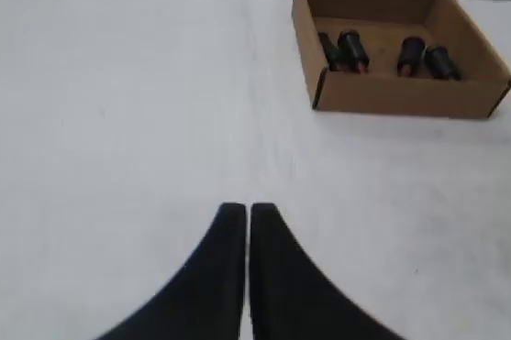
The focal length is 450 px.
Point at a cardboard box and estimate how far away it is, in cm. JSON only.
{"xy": [404, 97], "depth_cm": 35.6}
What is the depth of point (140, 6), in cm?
45.1
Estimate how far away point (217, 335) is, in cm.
6.2
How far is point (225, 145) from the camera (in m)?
0.321
